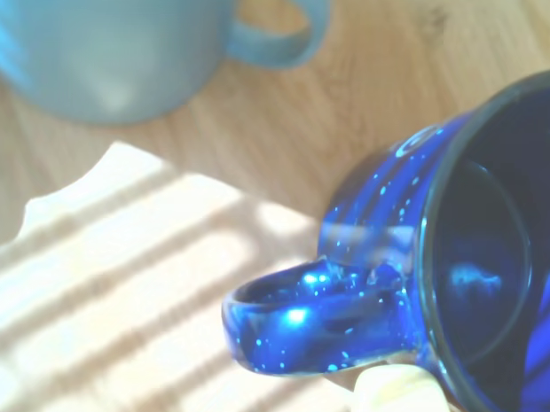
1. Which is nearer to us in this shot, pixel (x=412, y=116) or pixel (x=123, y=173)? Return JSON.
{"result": "pixel (x=123, y=173)"}
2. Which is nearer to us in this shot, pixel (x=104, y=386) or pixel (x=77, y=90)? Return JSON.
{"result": "pixel (x=77, y=90)"}
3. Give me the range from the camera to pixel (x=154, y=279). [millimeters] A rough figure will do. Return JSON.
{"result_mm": 186}
